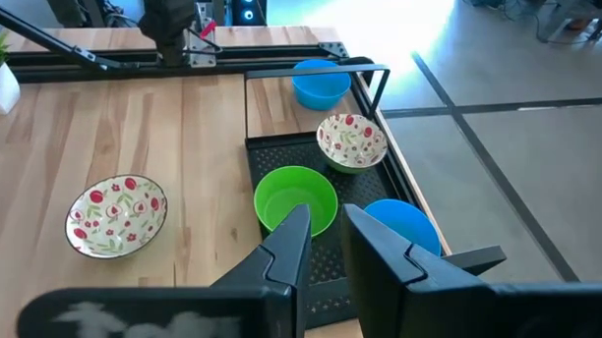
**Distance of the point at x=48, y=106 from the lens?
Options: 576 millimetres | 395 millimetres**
576 millimetres

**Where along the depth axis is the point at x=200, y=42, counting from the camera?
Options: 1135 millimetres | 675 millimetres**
675 millimetres

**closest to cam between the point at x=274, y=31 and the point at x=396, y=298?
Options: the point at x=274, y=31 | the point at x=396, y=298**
the point at x=396, y=298

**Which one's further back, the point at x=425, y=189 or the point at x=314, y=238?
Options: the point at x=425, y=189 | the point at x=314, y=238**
the point at x=425, y=189

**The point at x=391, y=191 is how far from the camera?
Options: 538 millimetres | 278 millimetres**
538 millimetres

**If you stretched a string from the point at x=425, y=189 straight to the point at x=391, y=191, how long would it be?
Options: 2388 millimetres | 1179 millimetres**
1179 millimetres

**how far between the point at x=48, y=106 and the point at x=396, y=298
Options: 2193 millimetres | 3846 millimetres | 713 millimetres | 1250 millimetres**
713 millimetres

